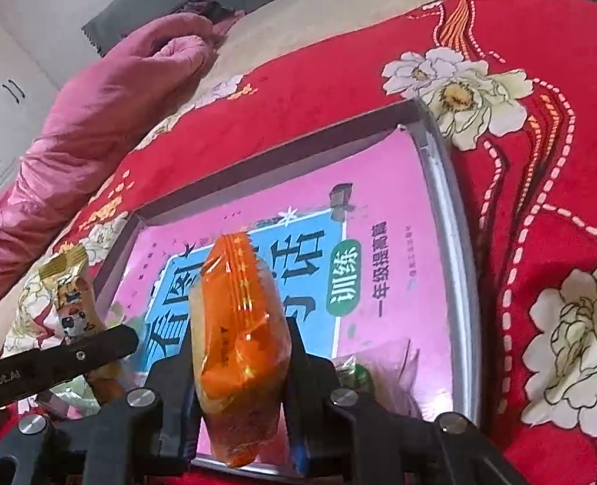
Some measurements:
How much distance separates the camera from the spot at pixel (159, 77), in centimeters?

78.6

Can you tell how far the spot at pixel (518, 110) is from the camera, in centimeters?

20.3

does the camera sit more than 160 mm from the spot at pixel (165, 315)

Yes.

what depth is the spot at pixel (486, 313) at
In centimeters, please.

14.0

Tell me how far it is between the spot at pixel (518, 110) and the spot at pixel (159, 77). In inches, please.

32.6

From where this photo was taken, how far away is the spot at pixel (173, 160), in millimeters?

490

